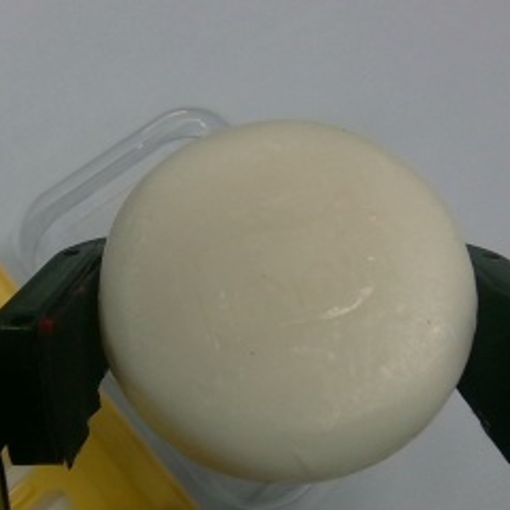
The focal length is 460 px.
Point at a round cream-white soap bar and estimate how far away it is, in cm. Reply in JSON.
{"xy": [290, 285], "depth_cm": 7.2}
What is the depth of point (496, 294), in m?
0.078
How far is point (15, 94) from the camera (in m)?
0.208
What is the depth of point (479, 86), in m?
0.217
